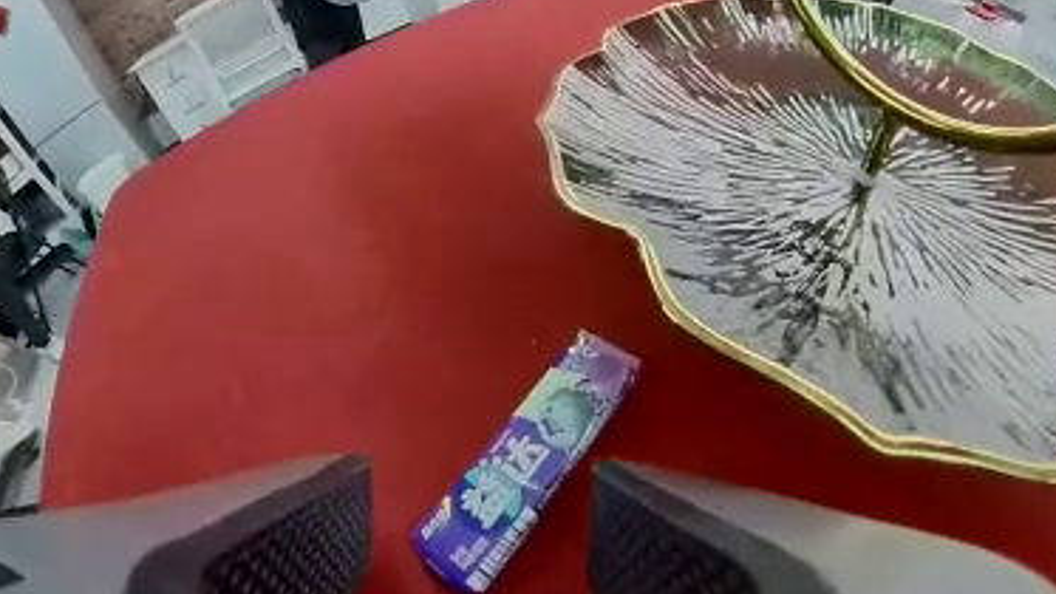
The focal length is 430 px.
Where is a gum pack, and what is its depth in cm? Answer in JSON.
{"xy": [525, 459], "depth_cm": 10.8}
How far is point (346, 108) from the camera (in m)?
0.330
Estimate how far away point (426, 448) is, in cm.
13.1
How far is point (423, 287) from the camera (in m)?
0.179
